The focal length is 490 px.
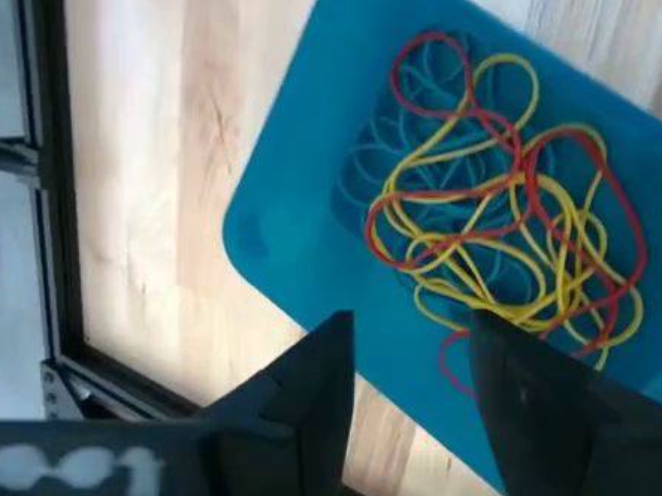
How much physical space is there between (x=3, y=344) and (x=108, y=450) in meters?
2.832

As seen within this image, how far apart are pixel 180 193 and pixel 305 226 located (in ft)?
0.354

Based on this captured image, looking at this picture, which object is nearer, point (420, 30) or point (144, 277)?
point (420, 30)

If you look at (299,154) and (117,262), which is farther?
(117,262)

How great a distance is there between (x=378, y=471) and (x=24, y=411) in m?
2.774

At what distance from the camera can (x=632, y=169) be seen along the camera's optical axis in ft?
0.567

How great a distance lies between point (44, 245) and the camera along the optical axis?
35.6 cm

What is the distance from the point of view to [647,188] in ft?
0.564

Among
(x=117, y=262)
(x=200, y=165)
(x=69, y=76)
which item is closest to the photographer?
(x=200, y=165)

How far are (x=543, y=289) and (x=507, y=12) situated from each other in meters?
0.111

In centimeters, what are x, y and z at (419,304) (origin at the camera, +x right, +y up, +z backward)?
(4.1, -2.6, -22.0)

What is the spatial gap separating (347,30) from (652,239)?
13.8 centimetres

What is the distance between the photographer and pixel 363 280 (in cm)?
22.4

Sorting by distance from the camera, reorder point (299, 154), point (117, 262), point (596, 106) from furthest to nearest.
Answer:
point (117, 262)
point (299, 154)
point (596, 106)

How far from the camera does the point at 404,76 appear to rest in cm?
20.1

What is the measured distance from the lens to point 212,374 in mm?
330

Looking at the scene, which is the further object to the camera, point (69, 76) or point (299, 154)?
point (69, 76)

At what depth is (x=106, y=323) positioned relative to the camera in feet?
1.228

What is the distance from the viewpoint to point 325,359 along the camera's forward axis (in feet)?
0.261

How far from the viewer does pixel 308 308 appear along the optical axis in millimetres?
198

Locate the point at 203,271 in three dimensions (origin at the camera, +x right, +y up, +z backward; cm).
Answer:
(-7.8, -1.4, -30.7)

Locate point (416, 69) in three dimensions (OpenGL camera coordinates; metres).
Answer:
(0.035, 0.074, -0.197)

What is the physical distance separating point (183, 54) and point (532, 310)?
8.72 inches
